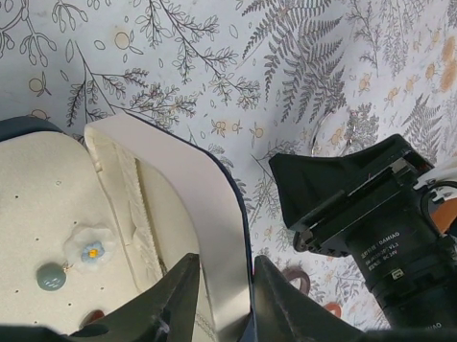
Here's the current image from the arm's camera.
<question>To centre the grey-blue bead at pixel (x=50, y=274) by extending the frame, which side should I extend, right or left?</question>
<answer>Left</answer>
<question>Scanning the camera image from right to left, does the grey-blue bead at pixel (x=50, y=274) show up later than the gripper?</question>
<answer>Yes</answer>
